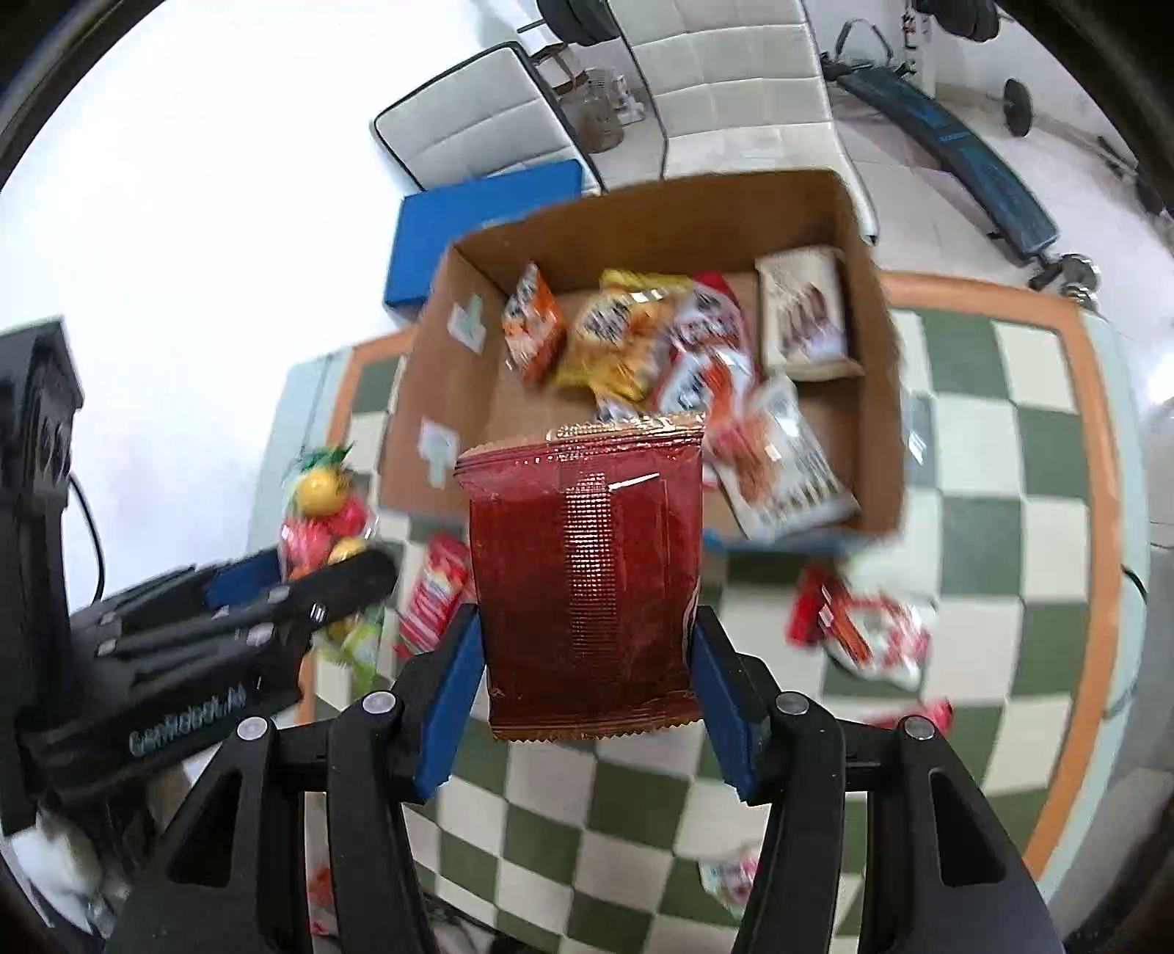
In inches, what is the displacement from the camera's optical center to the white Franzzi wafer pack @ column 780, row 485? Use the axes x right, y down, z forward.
(4.7, -0.2, 10.3)

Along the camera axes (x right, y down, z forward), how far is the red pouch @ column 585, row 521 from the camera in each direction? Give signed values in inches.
(0.0, 0.3, 4.2)

